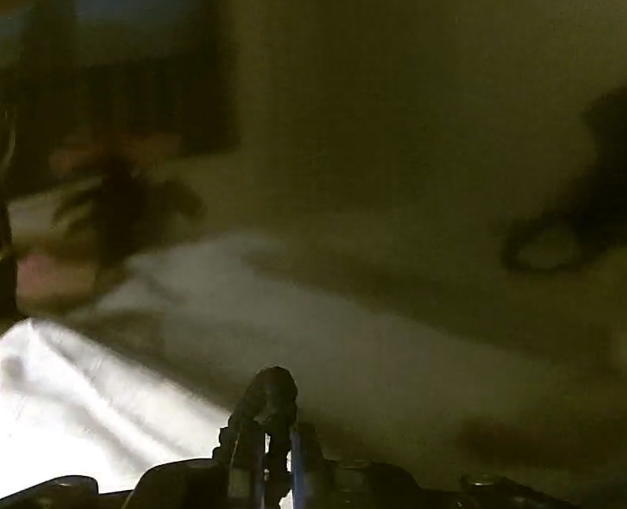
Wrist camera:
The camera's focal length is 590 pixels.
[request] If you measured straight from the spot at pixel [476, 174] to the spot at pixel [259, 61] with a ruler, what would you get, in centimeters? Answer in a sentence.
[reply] The distance of the spot at pixel [476, 174] from the spot at pixel [259, 61] is about 11.7 centimetres.
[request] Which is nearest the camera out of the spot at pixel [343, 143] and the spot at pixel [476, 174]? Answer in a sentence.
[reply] The nearer to the camera, of the spot at pixel [343, 143] and the spot at pixel [476, 174], is the spot at pixel [476, 174].
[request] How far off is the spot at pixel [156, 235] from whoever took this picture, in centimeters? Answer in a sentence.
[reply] From where the picture was taken, the spot at pixel [156, 235] is about 38.7 centimetres away.
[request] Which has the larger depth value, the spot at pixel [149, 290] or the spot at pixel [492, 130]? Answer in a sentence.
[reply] Of the pair the spot at pixel [149, 290] and the spot at pixel [492, 130], the one farther out is the spot at pixel [149, 290].
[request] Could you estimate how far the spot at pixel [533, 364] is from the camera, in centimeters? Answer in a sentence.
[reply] The distance from the camera to the spot at pixel [533, 364] is 21.8 centimetres.
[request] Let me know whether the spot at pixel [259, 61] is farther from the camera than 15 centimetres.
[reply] Yes
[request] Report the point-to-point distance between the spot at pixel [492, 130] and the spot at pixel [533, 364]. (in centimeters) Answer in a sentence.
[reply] The distance separating the spot at pixel [492, 130] and the spot at pixel [533, 364] is roughly 9.2 centimetres.
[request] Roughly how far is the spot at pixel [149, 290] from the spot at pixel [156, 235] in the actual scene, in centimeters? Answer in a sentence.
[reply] The 3D distance between the spot at pixel [149, 290] and the spot at pixel [156, 235] comes to 5.9 centimetres.
